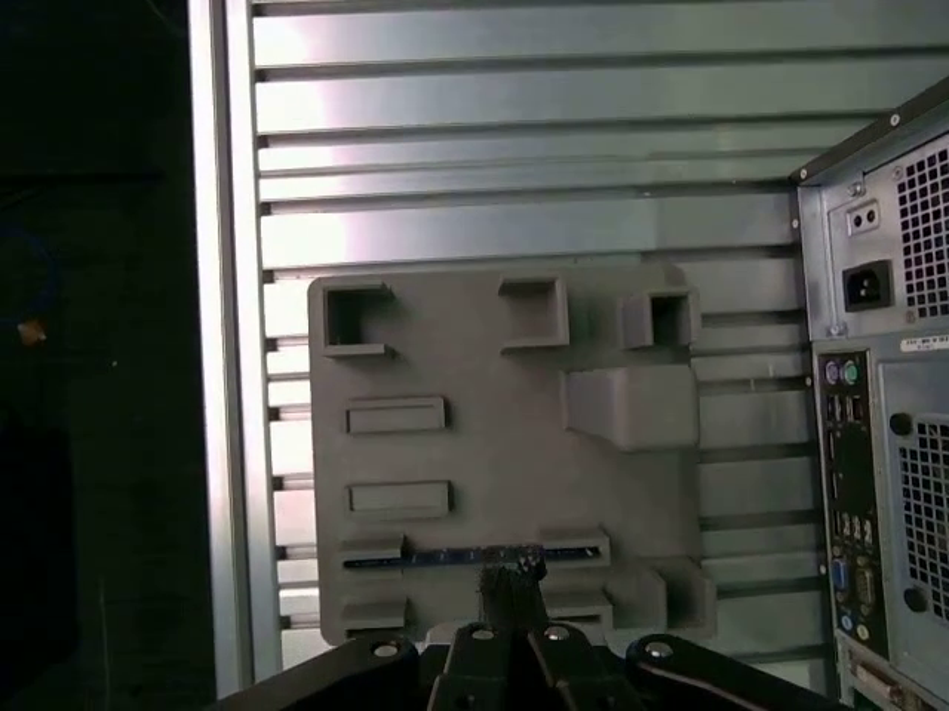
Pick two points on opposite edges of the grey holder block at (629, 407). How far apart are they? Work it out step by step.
True span ≈ 2.8 cm
Endpoints: (628, 366), (631, 450)
Span in the image = √((631 - 628)² + (450 - 366)²) = 84 px
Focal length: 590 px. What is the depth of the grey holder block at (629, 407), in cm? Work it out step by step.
Distance = focal length × true span / span in the image = 590 × 2.8 / 84 = 19.7 cm
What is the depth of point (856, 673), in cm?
31.3
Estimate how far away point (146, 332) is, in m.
1.143
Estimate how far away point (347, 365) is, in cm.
33.2
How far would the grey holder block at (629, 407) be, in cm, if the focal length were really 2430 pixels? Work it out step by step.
Distance = focal length × true span / span in the image = 2430 × 2.8 / 84 = 81.0 cm
